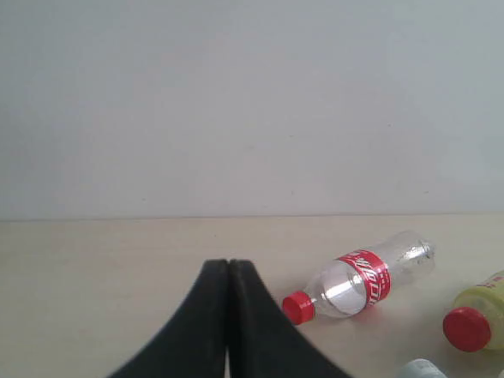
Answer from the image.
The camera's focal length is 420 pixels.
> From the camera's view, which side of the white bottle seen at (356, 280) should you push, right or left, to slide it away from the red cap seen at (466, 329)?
right
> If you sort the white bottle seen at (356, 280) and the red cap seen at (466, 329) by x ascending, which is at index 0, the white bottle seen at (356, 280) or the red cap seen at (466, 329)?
the white bottle
